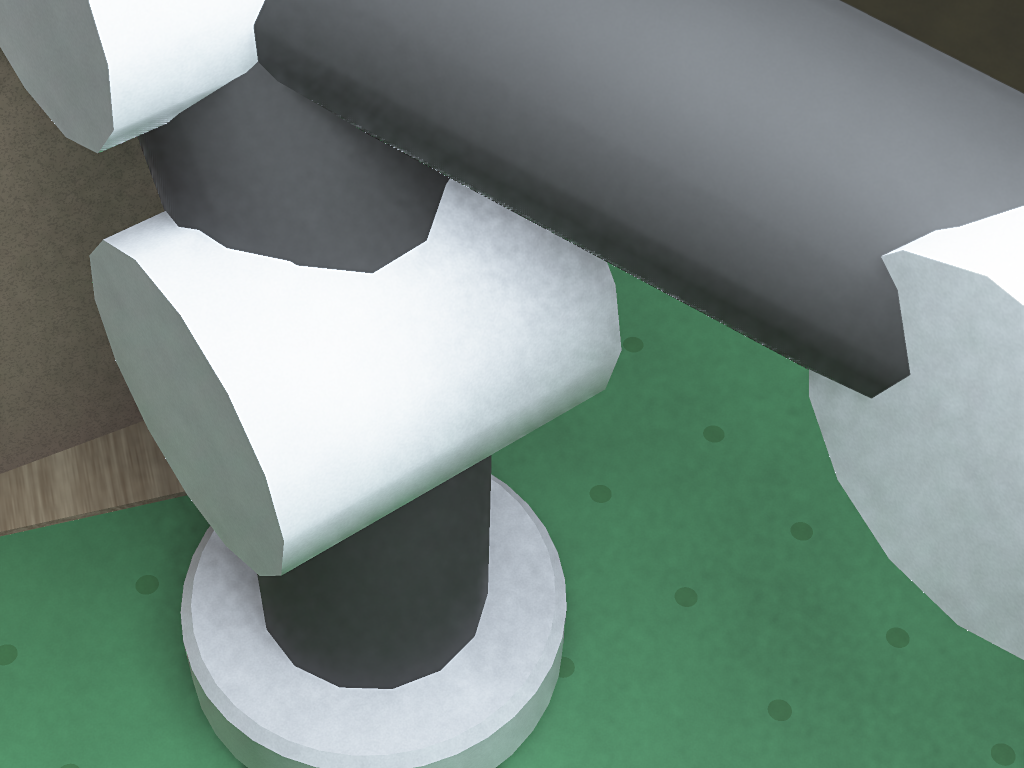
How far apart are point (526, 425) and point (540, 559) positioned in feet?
0.425

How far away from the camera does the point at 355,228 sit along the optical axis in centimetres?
41.7

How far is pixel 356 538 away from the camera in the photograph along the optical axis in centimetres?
48.7

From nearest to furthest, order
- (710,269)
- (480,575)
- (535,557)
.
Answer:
(710,269)
(480,575)
(535,557)

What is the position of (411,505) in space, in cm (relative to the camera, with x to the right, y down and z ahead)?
(-2.9, 3.5, 48.0)

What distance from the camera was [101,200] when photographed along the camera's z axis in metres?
0.572

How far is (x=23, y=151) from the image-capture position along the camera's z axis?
54.1 centimetres

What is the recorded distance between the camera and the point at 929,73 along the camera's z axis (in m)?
0.363

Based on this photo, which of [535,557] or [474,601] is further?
[535,557]

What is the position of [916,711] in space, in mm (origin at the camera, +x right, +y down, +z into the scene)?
(143, 116, 595)

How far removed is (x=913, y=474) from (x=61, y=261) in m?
0.326

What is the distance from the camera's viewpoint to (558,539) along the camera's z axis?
0.637 m

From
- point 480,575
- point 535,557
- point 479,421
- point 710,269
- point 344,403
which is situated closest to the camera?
point 710,269

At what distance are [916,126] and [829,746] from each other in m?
0.295

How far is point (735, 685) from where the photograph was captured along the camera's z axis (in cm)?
59.9

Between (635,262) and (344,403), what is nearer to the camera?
(635,262)

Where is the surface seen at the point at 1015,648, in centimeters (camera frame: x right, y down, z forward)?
(11.3, 6.0, 37.8)

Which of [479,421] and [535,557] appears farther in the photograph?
[535,557]

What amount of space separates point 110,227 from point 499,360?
0.665 feet

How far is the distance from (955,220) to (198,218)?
0.186m

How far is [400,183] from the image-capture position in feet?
1.381

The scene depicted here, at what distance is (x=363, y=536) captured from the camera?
486 millimetres

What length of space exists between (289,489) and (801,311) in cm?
13.6
